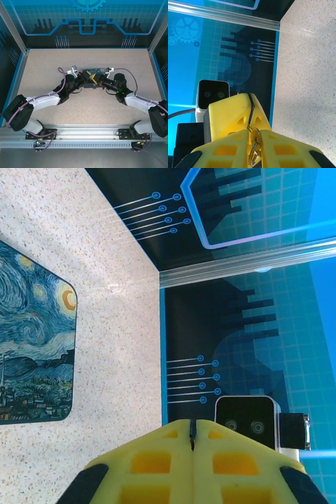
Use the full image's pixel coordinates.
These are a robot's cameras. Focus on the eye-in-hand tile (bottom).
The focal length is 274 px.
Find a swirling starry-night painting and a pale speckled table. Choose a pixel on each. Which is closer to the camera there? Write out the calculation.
Swirling starry-night painting: at (15, 329), depth ≈ 19.7 cm
Pale speckled table: at (105, 259), depth ≈ 49.4 cm
Compare the depths: 19.7 < 49.4
Closer to the camera: swirling starry-night painting
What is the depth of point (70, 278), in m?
0.386
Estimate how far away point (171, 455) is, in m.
0.069
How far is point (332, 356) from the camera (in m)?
0.649
